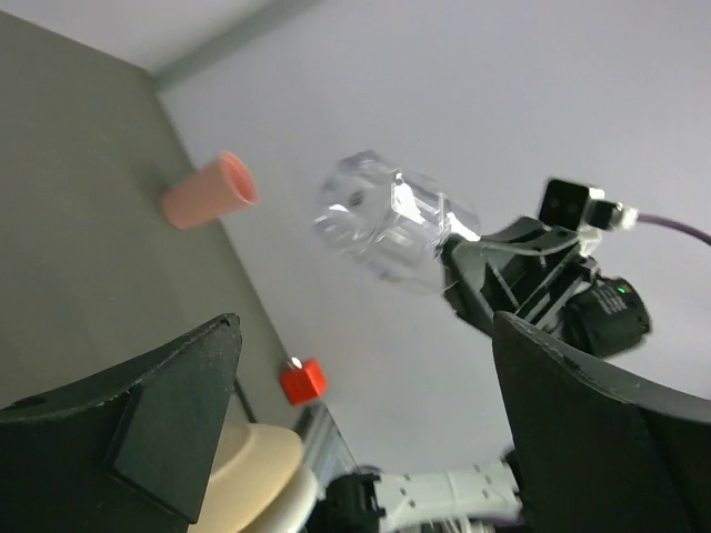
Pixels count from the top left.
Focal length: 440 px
> 4 cm: is the small orange-red block at pixel (304, 383) wider than that?
Yes.
> I'd like to know which is nearer the camera: the small orange-red block at pixel (304, 383) or the tan plate at pixel (258, 458).
The tan plate.
